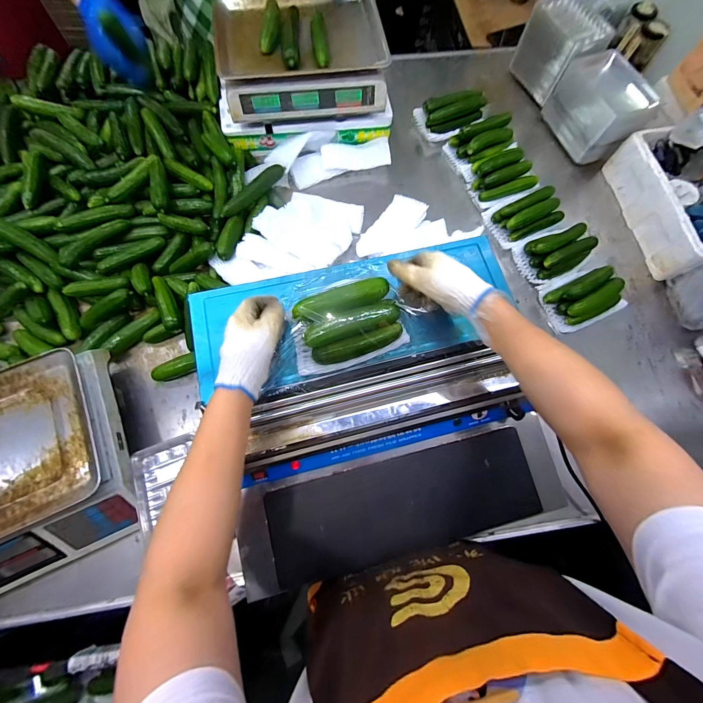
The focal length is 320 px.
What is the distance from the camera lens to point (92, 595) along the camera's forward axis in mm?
514

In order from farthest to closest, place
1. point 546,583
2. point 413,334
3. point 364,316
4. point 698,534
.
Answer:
point 413,334 > point 364,316 > point 546,583 > point 698,534

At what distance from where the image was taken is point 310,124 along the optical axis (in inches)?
28.39

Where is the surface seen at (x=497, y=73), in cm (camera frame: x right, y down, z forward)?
(41.5, -79.0, 89.4)

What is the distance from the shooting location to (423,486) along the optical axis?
18.25 inches

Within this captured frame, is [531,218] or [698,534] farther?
[531,218]

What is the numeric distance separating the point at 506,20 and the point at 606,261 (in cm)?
115.7

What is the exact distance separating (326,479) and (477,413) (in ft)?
0.816

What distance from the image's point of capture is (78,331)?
616 mm

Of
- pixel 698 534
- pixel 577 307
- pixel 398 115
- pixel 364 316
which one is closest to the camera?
pixel 698 534

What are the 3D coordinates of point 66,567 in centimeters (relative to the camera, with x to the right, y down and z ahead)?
(-46.4, 35.3, 51.4)

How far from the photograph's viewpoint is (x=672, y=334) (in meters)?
0.676

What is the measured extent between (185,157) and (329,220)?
1.145 ft

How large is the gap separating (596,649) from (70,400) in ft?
2.188

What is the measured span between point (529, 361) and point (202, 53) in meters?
1.009

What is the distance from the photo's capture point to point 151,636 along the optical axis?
0.243 metres

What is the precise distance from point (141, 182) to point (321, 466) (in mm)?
670

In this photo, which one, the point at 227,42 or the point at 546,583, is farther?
the point at 227,42

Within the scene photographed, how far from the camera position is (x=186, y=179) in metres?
0.669

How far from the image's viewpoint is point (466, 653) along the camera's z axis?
0.217 m

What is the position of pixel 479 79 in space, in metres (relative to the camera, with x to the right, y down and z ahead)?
(0.366, -0.778, 0.901)

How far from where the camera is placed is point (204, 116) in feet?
2.290

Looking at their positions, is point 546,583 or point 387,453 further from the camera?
point 387,453
